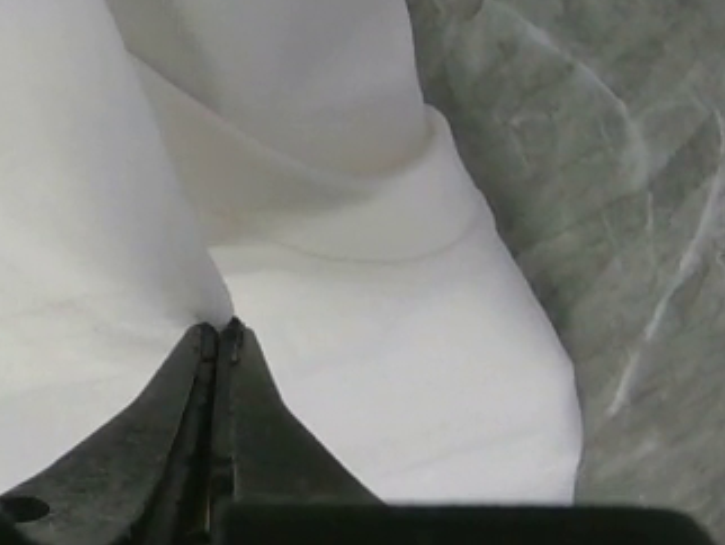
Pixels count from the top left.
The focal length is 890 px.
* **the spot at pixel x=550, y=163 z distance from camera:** 7.5 in
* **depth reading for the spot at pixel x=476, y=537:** 1.4 in
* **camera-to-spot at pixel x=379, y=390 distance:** 8.1 in
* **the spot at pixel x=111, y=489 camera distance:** 3.1 in
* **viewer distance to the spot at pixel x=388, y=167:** 6.4 in
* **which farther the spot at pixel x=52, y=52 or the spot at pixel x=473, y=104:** the spot at pixel x=473, y=104
